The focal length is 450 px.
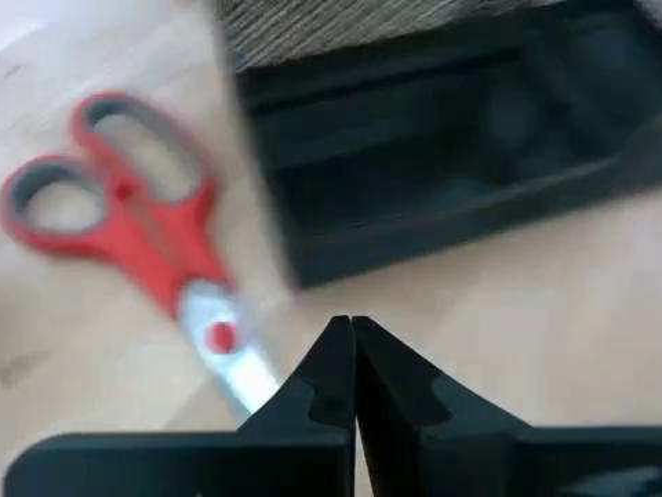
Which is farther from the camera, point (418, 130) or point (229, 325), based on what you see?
point (418, 130)

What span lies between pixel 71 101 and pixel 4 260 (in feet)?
0.253

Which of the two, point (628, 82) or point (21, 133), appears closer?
point (21, 133)

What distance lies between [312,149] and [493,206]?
7.3 centimetres

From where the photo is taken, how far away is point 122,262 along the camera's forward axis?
0.502 feet

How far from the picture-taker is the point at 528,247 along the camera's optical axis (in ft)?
0.538

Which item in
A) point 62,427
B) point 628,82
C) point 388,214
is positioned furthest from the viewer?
point 628,82

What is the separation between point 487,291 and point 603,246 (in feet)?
0.157

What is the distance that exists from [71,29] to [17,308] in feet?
0.470

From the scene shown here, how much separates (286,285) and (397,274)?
39mm

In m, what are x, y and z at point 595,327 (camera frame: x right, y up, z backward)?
(0.087, -0.026, -0.151)

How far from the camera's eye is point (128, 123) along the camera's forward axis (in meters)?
0.184

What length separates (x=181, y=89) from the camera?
0.194 meters

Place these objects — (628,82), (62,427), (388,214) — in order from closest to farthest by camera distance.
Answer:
(62,427) < (388,214) < (628,82)

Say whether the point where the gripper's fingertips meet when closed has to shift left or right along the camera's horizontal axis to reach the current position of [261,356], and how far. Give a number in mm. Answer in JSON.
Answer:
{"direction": "left", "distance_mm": 26}

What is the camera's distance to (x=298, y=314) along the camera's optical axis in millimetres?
149

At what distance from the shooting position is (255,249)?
16.0 cm

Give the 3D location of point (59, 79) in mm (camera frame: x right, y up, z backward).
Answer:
(-123, 77, -195)

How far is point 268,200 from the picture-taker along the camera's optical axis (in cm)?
16.9

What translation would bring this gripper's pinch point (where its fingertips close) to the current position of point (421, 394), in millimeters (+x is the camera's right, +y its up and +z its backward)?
(10, -2, 42)

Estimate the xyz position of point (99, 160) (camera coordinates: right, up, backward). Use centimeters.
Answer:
(-9.3, 3.5, -17.4)

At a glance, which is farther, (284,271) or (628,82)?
(628,82)

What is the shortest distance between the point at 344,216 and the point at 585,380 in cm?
9.4

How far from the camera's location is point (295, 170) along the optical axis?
172mm

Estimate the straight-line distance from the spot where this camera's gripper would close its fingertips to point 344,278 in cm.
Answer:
4.6

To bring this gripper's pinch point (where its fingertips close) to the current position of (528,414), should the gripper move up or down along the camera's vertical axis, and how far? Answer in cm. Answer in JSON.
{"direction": "down", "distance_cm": 3.0}

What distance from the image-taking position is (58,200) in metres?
0.166
